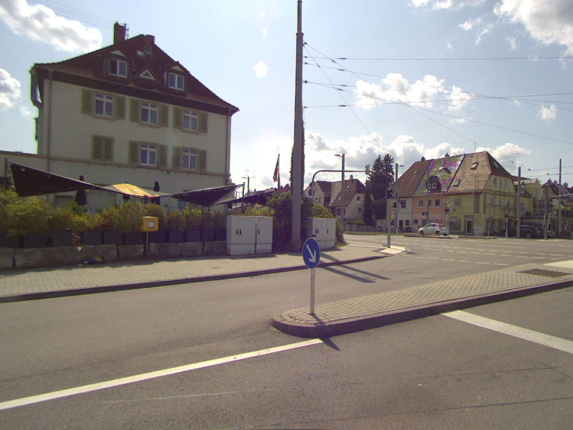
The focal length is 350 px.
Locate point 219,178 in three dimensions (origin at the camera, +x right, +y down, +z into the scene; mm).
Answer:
(-5637, -2908, 29795)

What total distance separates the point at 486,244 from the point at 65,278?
20.3m

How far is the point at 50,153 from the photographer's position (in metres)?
23.6

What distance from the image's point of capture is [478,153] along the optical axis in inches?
2176

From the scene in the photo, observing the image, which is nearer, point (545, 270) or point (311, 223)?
point (545, 270)

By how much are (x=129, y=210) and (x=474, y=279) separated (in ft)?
33.9

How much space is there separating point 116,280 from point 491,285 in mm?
8101

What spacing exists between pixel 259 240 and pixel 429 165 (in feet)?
181

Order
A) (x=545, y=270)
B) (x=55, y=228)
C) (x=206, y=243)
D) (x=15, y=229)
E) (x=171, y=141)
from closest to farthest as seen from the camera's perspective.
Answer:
(x=545, y=270) < (x=15, y=229) < (x=55, y=228) < (x=206, y=243) < (x=171, y=141)

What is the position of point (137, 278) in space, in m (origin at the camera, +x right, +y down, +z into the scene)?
(-3.53, 1.44, 8.43)

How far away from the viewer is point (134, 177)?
26.3 m

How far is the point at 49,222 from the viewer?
10.8 m

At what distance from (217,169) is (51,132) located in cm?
1151

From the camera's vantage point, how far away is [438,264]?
1112 cm

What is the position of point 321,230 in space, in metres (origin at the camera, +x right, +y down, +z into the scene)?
(1.76, 0.74, 17.57)

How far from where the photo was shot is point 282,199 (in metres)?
16.2

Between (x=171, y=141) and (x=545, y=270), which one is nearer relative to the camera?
(x=545, y=270)

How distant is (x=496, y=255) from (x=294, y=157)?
9.24 meters

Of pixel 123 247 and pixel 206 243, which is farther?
pixel 206 243

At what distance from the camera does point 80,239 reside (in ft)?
36.1

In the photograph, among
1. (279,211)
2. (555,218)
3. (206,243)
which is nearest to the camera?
(206,243)

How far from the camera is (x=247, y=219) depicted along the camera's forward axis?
46.9 feet

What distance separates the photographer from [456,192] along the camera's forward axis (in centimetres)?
5380
